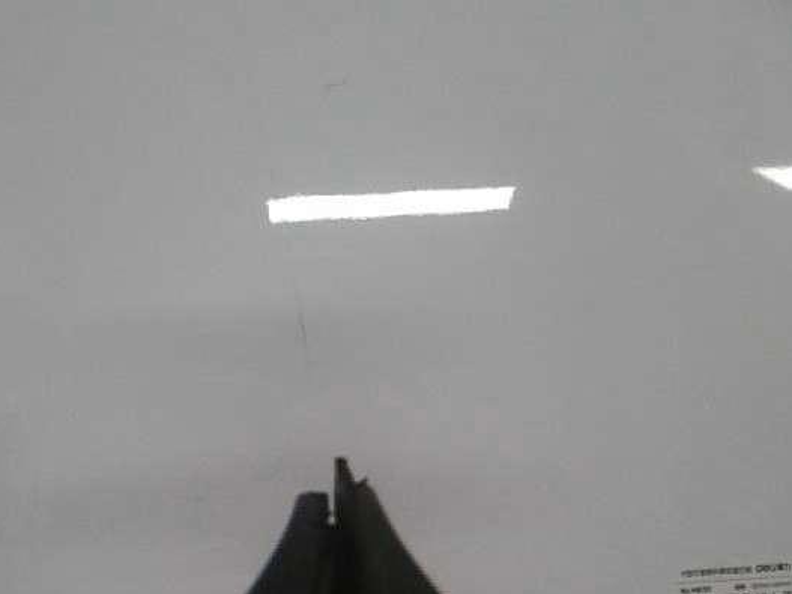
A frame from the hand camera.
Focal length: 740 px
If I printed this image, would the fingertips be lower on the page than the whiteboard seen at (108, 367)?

yes

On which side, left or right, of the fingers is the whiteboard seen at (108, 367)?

left

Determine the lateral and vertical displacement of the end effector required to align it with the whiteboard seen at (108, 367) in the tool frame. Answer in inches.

left: 4 in; down: 2 in

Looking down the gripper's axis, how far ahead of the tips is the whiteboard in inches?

7 in

